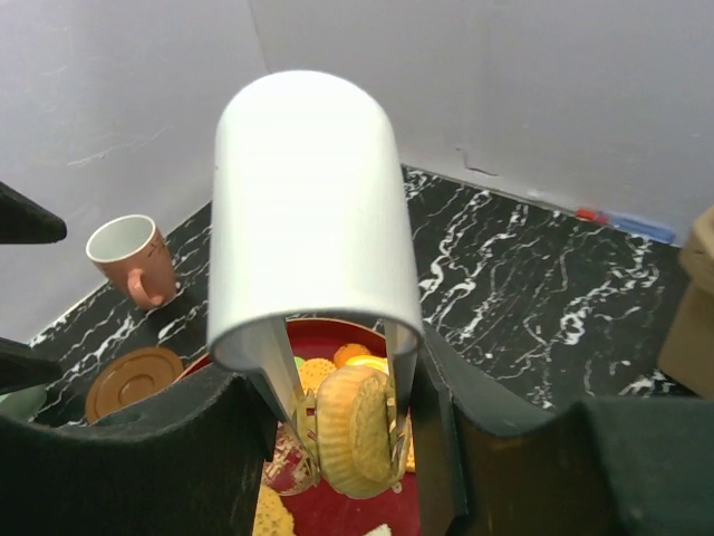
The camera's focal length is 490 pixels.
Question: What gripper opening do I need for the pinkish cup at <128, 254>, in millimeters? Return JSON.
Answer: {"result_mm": 73}

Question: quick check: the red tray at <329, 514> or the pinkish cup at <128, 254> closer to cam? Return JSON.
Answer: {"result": "red tray"}

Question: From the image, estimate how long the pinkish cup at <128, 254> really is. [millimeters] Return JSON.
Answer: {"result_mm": 117}

